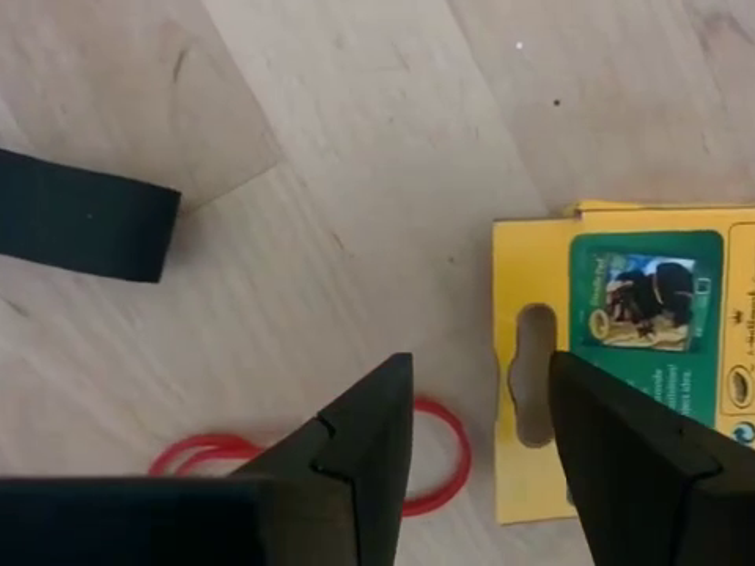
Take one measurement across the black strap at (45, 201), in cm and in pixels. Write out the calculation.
True size ≈ 2.0 cm
Endpoints: (34, 262), (53, 163)
Size in the image = sqrt((53 - 34)^2 + (262 - 163)^2) = 101 px
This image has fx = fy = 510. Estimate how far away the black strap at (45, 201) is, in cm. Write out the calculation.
Distance = focal length * true size / size in the image = 510 * 2.0 / 101 = 10.1 cm
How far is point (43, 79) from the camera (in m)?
0.109
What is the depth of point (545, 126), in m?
0.114
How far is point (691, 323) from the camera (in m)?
0.109
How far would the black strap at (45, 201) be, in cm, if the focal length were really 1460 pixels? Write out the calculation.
Distance = focal length * true size / size in the image = 1460 * 2.0 / 101 = 28.9 cm
